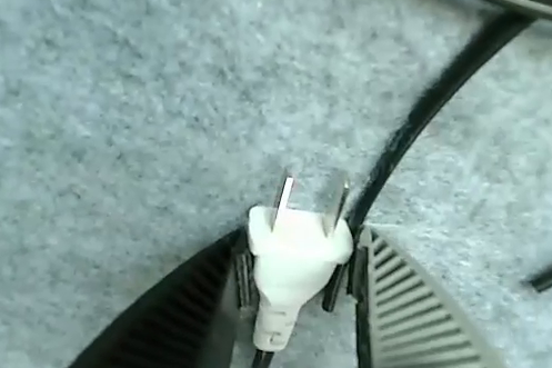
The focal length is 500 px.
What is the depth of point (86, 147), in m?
0.112
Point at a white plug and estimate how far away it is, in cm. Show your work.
Pixel: (297, 245)
Edge pixels: (255, 265), (347, 261)
Size in pixels = sqrt((347 - 255)^2 + (265 - 261)^2) = 92 px
Real size: about 2.2 cm
Distance from the camera = focal length * real size / size in pixels = 500 * 2.2 / 92 = 12.0 cm
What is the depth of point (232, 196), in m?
0.117
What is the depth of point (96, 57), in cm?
10.1
